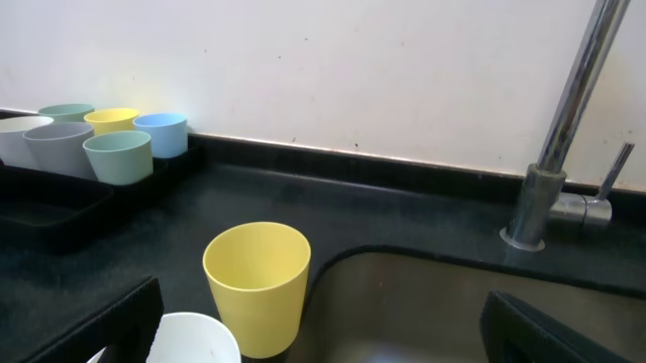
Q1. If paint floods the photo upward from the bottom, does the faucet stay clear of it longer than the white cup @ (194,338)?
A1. yes

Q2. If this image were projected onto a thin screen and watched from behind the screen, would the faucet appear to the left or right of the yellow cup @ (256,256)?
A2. left

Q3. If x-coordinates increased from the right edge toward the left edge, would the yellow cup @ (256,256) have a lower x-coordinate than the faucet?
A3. no

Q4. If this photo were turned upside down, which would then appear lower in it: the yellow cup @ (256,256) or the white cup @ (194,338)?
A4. the yellow cup

